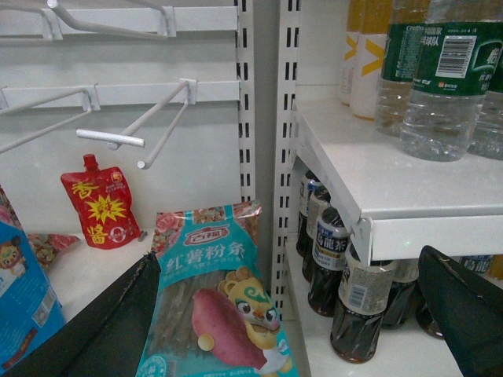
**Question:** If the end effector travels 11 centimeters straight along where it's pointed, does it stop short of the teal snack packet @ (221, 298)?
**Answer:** Yes.

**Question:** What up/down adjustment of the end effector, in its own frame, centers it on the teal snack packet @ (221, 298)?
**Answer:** Down by 24.8 centimeters.

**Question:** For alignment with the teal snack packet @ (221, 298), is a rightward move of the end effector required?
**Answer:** No.

